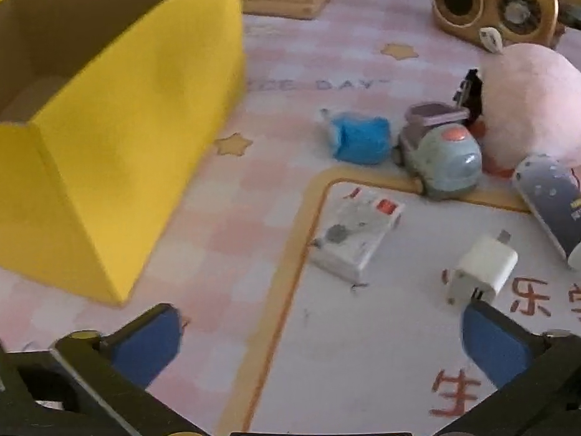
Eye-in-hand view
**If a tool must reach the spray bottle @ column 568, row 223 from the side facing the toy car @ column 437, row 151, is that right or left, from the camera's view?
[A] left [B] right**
A

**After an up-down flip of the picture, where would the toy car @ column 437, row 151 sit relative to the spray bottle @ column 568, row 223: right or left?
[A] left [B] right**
A

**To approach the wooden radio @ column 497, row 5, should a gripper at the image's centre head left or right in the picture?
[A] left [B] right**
B

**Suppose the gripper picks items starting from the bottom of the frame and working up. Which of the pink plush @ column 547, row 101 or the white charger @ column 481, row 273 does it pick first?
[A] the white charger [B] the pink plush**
A

